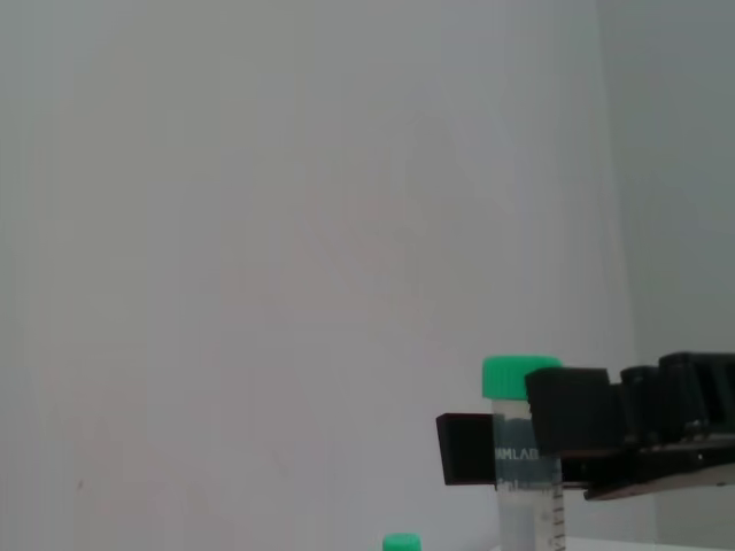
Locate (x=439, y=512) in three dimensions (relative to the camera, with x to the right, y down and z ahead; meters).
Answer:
(0.072, 0.213, 0.639)

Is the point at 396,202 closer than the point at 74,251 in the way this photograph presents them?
No

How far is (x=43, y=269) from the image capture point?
0.438 m

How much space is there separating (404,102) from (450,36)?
100 mm

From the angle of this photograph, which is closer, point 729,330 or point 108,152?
point 108,152

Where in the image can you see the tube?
(523, 460)

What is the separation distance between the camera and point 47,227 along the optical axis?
44.3cm

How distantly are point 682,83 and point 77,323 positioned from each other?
704mm

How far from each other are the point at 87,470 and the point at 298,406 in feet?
0.545

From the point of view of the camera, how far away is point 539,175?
79.4cm

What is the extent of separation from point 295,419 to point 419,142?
29.5cm

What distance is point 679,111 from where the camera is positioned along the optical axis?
2.667 feet

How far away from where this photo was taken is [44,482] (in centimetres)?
42.3

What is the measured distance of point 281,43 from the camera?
579mm

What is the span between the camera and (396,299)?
638 mm

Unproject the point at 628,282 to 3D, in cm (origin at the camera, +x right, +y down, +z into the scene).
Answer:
(32.7, 0.5, 85.7)

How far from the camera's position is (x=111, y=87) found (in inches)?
18.98
